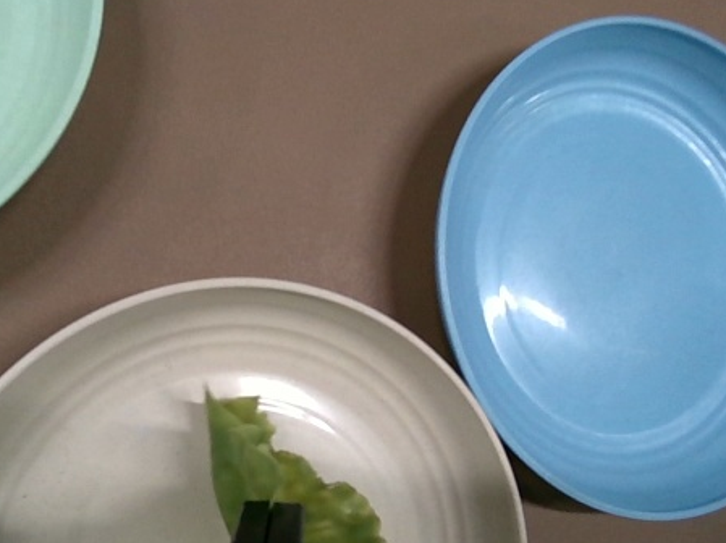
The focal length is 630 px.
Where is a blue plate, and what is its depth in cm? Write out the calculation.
Pixel: (631, 210)
Opposite edges: (629, 18), (629, 516)
Size in pixels = 516 - 18 = 498 px
Real size: about 19.3 cm
Distance from the camera = focal length * real size / size in pixels = 630 * 19.3 / 498 = 24.4 cm
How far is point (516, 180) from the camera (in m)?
0.252
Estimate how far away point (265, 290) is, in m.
0.198
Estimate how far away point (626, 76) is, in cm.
26.5
